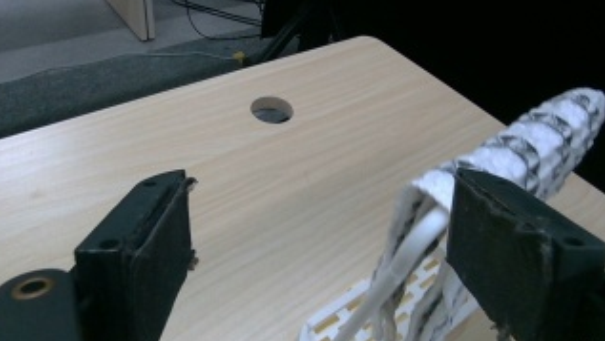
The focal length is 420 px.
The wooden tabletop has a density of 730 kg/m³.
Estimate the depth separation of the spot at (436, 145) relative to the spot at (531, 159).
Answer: Approximately 0.311 meters
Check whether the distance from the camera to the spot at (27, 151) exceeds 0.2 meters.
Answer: Yep
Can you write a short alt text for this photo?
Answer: A wrist-camera view of a light wooden table, with a white and grey woven item beside one of two dark gripper fingers.
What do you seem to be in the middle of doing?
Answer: I seem to be handling a white and grey woven item over a table.
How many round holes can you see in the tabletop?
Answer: There is one round hole in the tabletop.
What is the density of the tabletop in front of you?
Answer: 730 kg/m³
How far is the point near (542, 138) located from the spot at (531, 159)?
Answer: Approximately 0.016 meters
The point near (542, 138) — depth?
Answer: Approximately 0.181 meters
